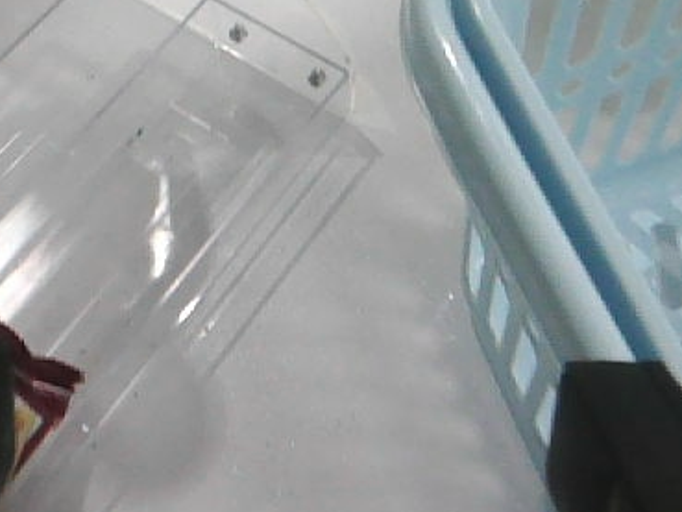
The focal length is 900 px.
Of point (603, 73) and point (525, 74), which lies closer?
point (525, 74)

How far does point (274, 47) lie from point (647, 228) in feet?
0.618

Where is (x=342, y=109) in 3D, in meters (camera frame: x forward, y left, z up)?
(0.417, -0.001, 0.068)

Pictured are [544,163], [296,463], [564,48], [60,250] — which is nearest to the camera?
[544,163]

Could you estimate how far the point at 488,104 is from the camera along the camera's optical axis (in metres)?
0.196

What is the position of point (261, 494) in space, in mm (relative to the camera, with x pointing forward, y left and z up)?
(344, 30, -89)

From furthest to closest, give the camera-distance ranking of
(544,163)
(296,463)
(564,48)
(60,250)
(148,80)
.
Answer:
(148,80)
(60,250)
(296,463)
(564,48)
(544,163)

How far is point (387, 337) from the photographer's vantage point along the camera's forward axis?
37.0 cm

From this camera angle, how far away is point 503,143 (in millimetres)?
192

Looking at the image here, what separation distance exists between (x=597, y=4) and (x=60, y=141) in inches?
9.69

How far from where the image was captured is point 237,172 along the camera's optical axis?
402 mm

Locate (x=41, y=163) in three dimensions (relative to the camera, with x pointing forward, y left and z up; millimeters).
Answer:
(403, 135, 42)

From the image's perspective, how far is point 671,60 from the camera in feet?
1.053

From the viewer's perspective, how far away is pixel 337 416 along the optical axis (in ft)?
1.170

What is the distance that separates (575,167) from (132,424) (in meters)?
0.226

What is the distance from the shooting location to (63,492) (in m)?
0.342

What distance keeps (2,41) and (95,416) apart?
0.198 metres

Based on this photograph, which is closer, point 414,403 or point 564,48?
point 564,48

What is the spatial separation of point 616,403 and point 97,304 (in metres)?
0.303

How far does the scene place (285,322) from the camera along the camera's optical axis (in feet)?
1.222

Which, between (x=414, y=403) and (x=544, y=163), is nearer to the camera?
(x=544, y=163)

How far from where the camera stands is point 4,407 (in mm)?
100

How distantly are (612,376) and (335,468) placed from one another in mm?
254
